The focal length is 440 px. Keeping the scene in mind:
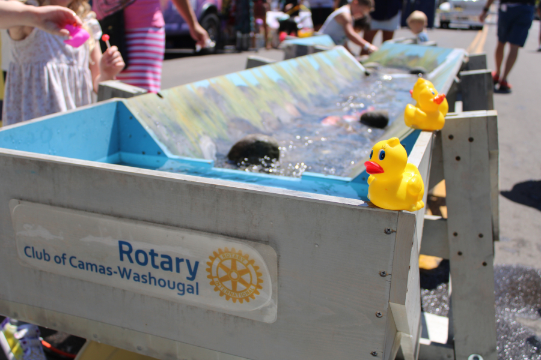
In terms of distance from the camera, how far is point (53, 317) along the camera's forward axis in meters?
1.60

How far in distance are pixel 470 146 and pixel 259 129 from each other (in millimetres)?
1676

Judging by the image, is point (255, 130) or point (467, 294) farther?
point (255, 130)

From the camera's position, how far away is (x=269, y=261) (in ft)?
4.13

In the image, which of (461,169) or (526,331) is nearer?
(461,169)

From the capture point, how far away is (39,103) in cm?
235

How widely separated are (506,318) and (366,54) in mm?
5590

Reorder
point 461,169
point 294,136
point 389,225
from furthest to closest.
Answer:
point 294,136
point 461,169
point 389,225

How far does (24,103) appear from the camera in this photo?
2361 mm

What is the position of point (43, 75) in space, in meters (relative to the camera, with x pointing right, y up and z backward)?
(-1.19, 0.55, -2.31)

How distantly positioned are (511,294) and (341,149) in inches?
53.9

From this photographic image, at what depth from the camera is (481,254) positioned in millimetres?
1880

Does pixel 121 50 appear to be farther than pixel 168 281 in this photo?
Yes

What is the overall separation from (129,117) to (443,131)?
1.57 meters

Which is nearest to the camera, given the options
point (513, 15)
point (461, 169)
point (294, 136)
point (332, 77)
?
point (461, 169)

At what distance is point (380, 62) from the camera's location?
6.32m

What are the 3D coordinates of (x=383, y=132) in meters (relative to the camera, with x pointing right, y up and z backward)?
(0.83, 0.34, -3.21)

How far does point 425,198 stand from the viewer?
1777 mm

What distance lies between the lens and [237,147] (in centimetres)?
265

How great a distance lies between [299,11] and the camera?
1623 cm

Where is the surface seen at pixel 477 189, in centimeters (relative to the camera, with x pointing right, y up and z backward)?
(88, -4, -186)

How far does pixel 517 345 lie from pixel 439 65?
3856mm

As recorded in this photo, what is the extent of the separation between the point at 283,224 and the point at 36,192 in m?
0.87
